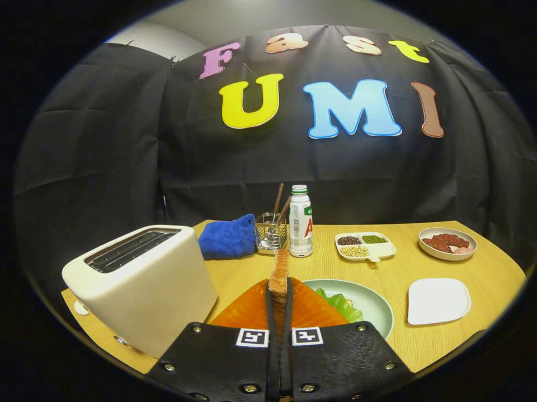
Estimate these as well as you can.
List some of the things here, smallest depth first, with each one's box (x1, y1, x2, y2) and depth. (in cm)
1. light green plate: [304, 279, 394, 339]; 21.5 cm
2. white divided plate: [335, 232, 397, 262]; 42.1 cm
3. white bottle: [289, 185, 313, 257]; 42.7 cm
4. blue cloth: [198, 214, 256, 260]; 46.1 cm
5. metal wire basket: [255, 213, 288, 255]; 47.1 cm
6. colorful letter sign: [303, 79, 402, 138]; 51.8 cm
7. colorful letter sign: [219, 73, 284, 129]; 68.8 cm

